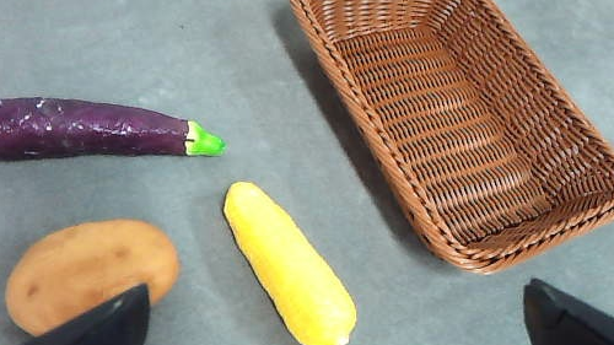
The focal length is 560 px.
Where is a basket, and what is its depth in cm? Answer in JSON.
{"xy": [499, 171], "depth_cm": 48.9}
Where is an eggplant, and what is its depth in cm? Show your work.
Location: (30, 128)
Endpoints: (90, 102), (91, 153)
Apparent span = sqrt((91 - 90)^2 + (153 - 102)^2) = 51 px
Real span ≈ 3.6 cm
Distance from the camera = focal length * real span / apparent span = 560 * 3.6 / 51 = 39.5 cm
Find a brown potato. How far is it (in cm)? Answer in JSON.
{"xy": [81, 265], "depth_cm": 30.8}
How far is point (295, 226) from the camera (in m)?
0.384
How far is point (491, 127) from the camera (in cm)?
51.7
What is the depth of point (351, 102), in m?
0.424
